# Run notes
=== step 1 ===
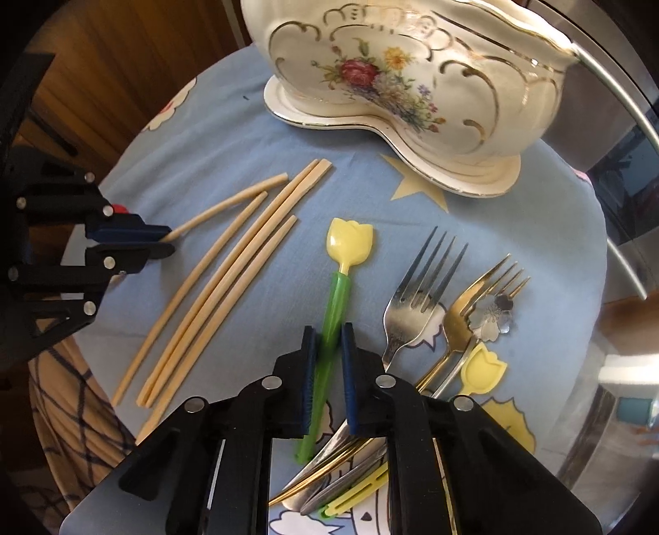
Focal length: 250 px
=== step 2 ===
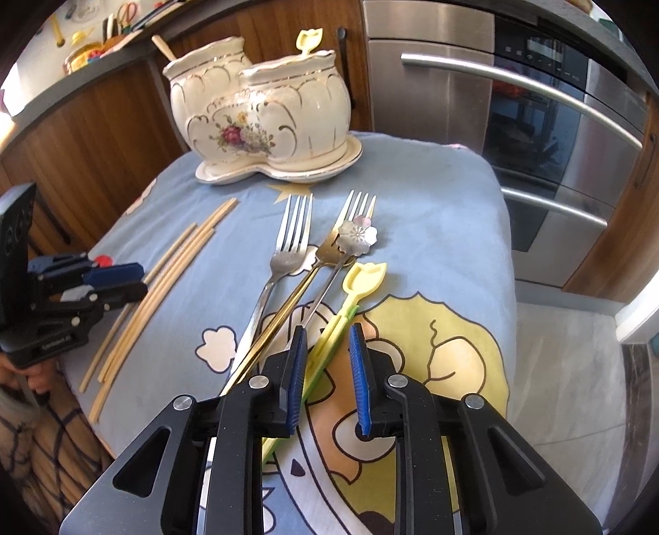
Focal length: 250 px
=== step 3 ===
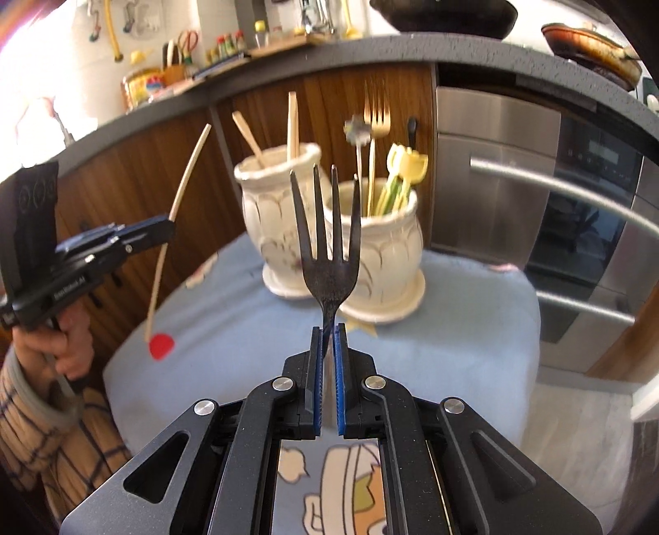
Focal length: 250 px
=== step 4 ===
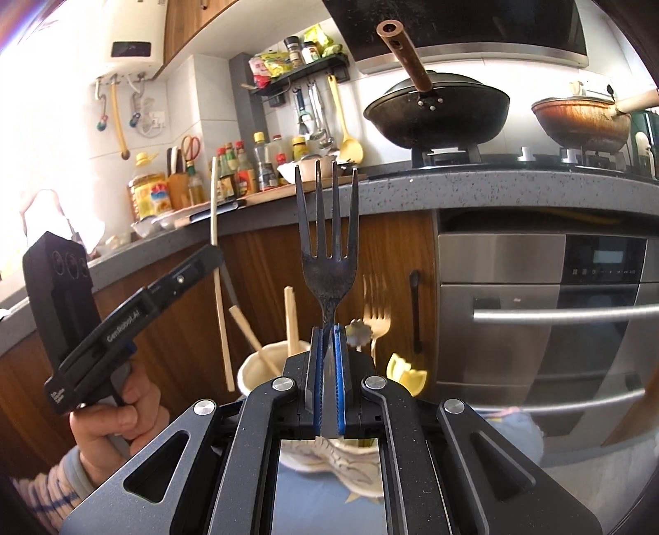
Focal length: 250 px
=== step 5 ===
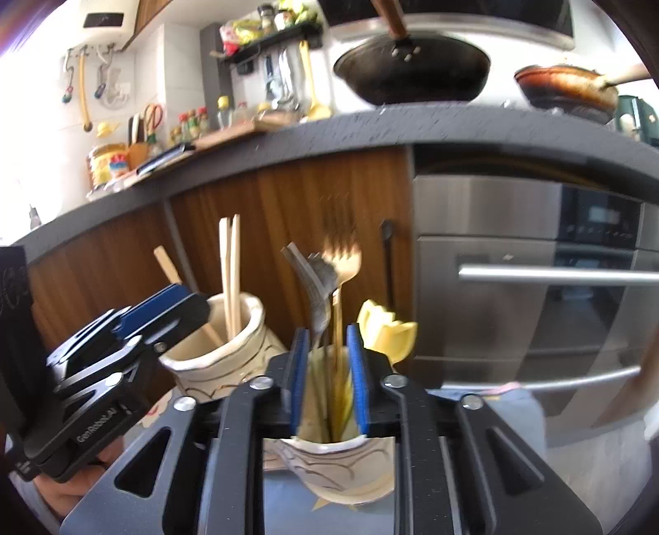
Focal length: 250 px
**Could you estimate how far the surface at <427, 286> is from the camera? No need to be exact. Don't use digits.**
three hundred thirty-two millimetres

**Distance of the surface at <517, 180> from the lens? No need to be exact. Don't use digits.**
two hundred twenty-six millimetres

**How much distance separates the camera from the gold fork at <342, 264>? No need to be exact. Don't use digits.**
one hundred seventy-four millimetres

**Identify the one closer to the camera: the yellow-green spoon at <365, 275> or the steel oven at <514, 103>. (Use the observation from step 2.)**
the yellow-green spoon

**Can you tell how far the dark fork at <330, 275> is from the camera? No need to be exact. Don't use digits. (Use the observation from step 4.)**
one hundred twenty-six millimetres

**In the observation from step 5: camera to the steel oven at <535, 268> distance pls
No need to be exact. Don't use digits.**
two hundred twenty-nine millimetres

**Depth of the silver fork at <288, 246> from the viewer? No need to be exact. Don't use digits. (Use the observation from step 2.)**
one hundred seventy-seven millimetres

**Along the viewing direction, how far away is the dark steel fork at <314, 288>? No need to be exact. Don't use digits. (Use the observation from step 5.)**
one hundred sixty-two millimetres

